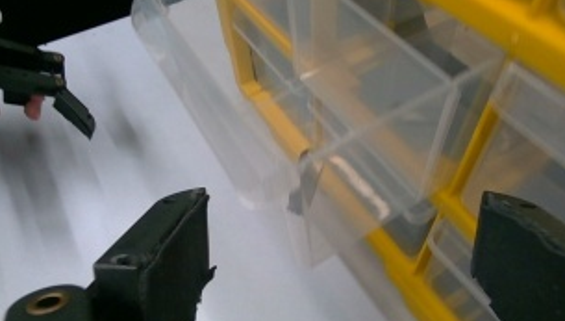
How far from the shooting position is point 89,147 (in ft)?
1.310

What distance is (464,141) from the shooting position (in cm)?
16.1

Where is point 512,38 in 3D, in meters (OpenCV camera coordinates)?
(0.072, -0.038, 0.124)

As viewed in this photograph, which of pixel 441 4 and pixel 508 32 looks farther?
pixel 441 4

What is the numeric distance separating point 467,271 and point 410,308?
0.097m

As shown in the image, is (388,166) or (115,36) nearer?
(388,166)

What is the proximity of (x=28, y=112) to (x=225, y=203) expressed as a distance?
183 millimetres

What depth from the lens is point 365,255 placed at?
308 millimetres

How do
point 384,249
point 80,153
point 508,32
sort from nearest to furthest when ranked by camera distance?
point 508,32 < point 384,249 < point 80,153

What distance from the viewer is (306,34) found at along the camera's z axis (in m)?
0.213

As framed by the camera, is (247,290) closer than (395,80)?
No

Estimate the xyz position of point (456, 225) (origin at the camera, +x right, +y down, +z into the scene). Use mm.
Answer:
(85, 32, 191)

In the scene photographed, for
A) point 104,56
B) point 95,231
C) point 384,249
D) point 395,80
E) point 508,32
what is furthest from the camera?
point 104,56

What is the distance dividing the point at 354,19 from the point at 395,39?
0.081ft

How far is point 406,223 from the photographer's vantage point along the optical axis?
258 millimetres

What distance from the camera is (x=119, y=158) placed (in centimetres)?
38.8

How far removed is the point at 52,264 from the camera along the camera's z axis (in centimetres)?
32.4

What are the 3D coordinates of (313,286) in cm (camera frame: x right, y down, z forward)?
(2.4, 9.4, 29.5)

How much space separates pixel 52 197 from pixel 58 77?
0.348 ft

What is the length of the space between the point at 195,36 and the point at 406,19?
104mm

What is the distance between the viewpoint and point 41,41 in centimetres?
59.2

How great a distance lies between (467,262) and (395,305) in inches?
4.16

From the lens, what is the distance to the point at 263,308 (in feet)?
0.944
